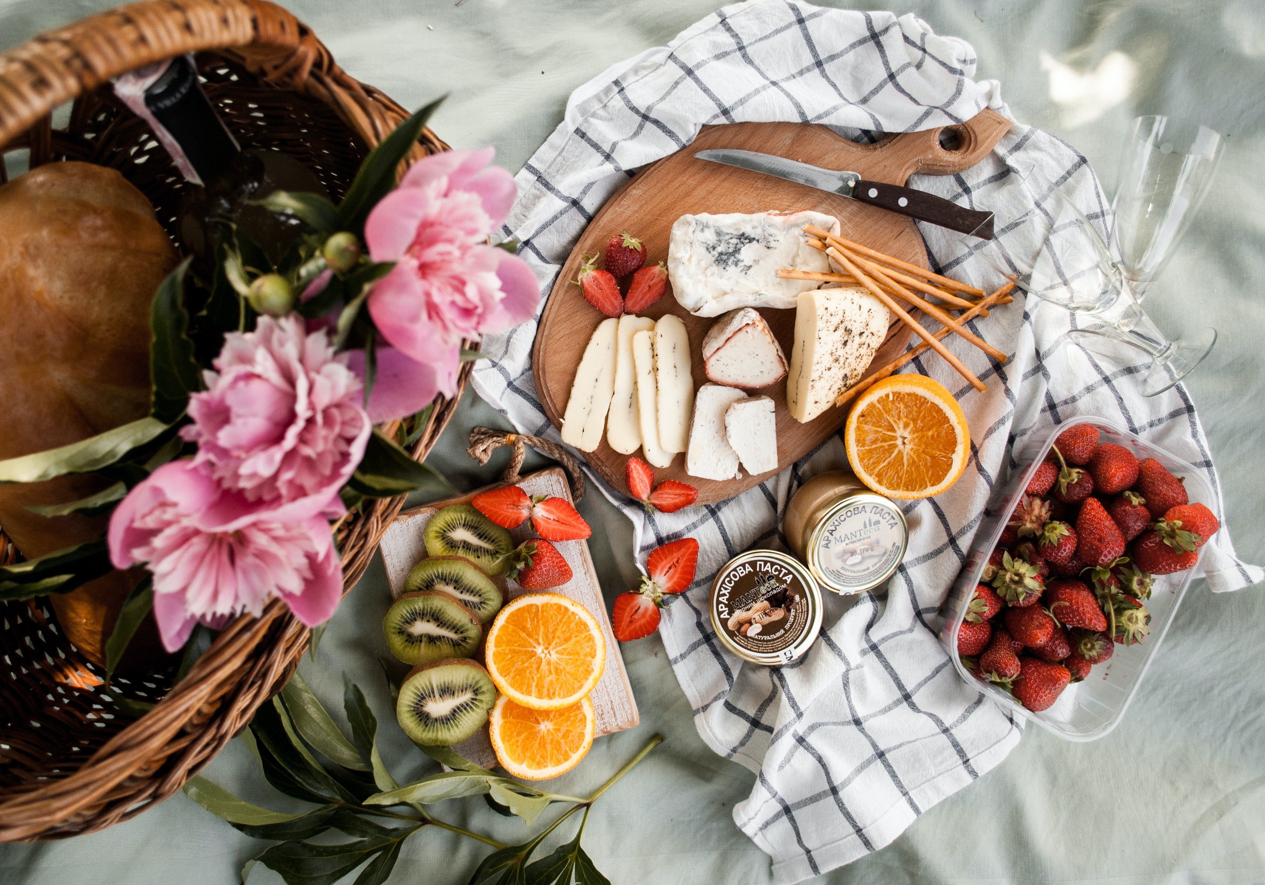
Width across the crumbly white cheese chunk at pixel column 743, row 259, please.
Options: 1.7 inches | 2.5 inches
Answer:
2.5 inches
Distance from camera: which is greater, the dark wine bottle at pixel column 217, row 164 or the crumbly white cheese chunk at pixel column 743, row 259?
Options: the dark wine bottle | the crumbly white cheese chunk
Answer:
the crumbly white cheese chunk
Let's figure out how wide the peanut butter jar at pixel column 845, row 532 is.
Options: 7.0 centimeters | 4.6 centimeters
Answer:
7.0 centimeters
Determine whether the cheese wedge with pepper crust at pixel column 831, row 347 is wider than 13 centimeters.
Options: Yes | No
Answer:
No
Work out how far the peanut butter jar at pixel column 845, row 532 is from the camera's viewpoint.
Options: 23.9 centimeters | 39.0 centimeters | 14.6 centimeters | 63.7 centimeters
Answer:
63.7 centimeters
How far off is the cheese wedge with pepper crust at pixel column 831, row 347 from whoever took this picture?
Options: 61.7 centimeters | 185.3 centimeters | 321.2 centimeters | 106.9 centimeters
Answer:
61.7 centimeters
